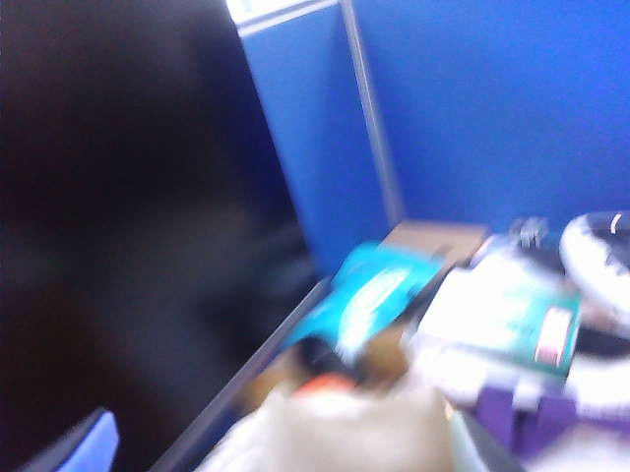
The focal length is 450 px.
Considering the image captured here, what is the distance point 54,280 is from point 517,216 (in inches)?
25.52

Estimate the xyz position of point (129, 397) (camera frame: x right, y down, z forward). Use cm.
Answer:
(-14.3, 11.8, 33.1)

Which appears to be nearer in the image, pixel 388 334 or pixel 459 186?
pixel 388 334

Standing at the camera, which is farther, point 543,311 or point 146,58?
point 543,311

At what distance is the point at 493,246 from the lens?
0.723m

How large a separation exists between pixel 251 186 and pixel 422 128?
1.359 ft

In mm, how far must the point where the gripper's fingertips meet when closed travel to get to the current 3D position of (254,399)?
480

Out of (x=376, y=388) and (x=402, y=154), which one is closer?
(x=376, y=388)

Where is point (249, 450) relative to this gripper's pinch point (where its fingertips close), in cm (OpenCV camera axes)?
(-2.9, 7.2, 13.6)

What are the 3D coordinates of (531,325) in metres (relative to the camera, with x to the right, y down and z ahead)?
(0.218, 0.093, 0.471)

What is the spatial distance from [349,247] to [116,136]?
50.5 cm

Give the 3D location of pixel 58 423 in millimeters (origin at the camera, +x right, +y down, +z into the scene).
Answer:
(-173, 121, 292)

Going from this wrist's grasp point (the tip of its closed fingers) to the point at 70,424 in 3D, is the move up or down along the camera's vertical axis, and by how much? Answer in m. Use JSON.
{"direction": "down", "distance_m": 0.087}

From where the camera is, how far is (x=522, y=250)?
65.8cm

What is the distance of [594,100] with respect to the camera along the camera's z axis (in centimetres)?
56.4

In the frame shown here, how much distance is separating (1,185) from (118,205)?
6.8 cm

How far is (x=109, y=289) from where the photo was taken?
308mm

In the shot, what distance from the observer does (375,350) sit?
0.528 metres

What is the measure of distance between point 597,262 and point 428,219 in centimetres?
32.4

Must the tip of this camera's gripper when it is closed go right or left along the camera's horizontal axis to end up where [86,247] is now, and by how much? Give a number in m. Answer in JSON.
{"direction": "left", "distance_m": 0.145}

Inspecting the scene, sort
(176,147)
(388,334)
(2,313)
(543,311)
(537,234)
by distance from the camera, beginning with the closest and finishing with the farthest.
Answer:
1. (2,313)
2. (176,147)
3. (543,311)
4. (388,334)
5. (537,234)

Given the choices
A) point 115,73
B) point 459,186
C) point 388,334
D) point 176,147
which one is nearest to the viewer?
point 115,73

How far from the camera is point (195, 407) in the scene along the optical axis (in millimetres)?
382

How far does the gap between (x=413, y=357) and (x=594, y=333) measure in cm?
19.7

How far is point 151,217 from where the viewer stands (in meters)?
0.325

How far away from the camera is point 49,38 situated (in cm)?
26.2

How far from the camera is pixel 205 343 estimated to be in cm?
38.1
